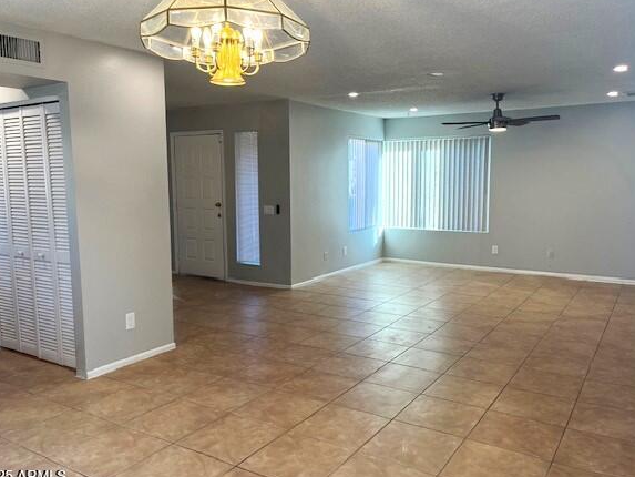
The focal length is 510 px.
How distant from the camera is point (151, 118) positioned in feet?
13.5

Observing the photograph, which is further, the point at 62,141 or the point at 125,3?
the point at 62,141

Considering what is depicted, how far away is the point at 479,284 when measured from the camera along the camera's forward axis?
22.9ft

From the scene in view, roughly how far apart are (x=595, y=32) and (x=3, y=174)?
14.9 feet

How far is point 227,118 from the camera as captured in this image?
277 inches

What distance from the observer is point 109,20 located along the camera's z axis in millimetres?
3183

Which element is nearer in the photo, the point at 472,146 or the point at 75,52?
the point at 75,52

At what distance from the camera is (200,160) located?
292 inches

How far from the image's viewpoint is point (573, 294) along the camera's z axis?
249 inches

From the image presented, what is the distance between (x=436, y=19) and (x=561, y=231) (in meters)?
5.12

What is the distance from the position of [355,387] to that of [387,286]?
11.1 ft

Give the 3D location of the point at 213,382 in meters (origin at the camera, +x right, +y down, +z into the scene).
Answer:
(-0.75, 1.04, 3.74)

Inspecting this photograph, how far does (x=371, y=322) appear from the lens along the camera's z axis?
17.2 feet

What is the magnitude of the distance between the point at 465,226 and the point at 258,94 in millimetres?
3952

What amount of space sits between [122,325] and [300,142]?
357 cm

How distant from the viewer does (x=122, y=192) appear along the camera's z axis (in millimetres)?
3937

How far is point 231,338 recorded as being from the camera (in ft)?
15.6

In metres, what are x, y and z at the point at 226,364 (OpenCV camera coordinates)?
(-0.72, 1.00, 4.10)

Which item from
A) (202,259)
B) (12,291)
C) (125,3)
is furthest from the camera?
(202,259)

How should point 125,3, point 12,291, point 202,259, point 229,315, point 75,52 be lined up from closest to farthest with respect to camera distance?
point 125,3
point 75,52
point 12,291
point 229,315
point 202,259

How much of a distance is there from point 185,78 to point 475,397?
151 inches

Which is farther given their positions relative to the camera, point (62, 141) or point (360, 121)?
point (360, 121)

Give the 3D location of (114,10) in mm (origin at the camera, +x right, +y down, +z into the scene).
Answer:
(-1178, -1324, 2995)
